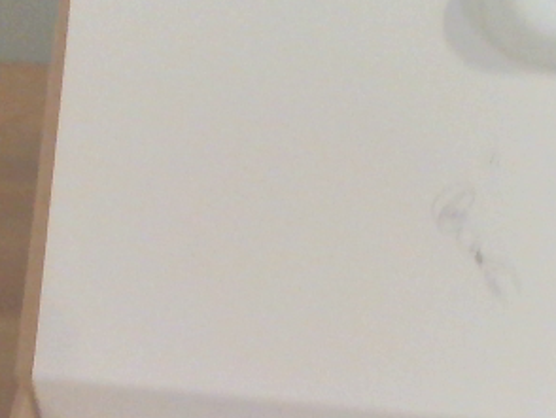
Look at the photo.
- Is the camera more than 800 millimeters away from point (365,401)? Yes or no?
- no
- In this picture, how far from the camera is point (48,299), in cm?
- roughly 38.6 centimeters
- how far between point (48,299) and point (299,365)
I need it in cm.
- roughly 8.8 centimeters
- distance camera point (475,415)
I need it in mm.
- roughly 374 millimeters
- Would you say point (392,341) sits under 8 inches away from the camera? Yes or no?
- no
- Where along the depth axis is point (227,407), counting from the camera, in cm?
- roughly 38.4 centimeters
